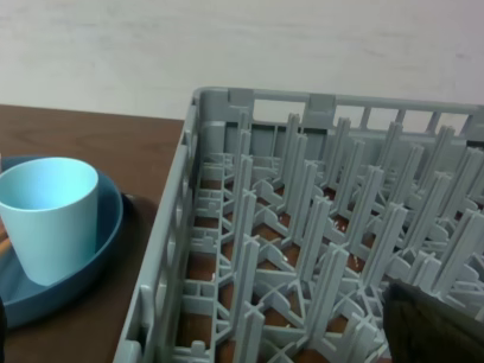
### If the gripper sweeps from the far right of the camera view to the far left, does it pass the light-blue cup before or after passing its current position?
after

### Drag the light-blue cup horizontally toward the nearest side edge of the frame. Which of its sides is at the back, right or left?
right

